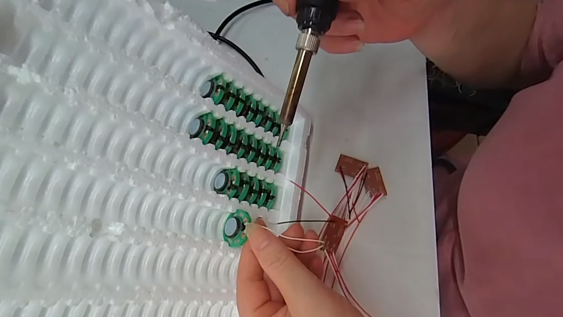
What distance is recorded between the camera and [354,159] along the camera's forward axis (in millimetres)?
287

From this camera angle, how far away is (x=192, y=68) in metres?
0.22

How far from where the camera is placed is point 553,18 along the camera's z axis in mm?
262

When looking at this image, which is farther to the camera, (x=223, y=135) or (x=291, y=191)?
(x=291, y=191)

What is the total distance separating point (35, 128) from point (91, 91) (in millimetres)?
37

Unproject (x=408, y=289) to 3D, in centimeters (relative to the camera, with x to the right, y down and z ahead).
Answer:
(11.3, 11.5, 25.5)

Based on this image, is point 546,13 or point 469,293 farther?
point 546,13

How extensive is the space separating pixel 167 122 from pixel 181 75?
4.0 cm

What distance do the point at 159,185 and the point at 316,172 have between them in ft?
0.52

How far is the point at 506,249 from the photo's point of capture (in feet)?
0.63

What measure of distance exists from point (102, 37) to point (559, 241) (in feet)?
0.94

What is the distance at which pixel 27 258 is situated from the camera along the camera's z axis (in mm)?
148

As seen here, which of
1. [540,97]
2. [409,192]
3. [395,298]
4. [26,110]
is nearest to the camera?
[26,110]

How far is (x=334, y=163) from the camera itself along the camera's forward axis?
0.954ft

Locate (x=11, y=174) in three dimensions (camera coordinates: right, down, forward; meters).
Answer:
(-0.139, 0.008, 0.148)

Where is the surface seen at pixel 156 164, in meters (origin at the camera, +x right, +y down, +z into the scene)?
(-0.089, 0.004, 0.205)

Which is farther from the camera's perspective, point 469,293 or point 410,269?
point 410,269

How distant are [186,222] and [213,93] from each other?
0.10m

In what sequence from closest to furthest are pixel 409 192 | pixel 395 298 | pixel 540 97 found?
pixel 540 97, pixel 395 298, pixel 409 192

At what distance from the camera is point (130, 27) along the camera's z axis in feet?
0.61

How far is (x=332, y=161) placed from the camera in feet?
0.96

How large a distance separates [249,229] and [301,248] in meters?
0.04

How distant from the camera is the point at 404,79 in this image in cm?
32.2
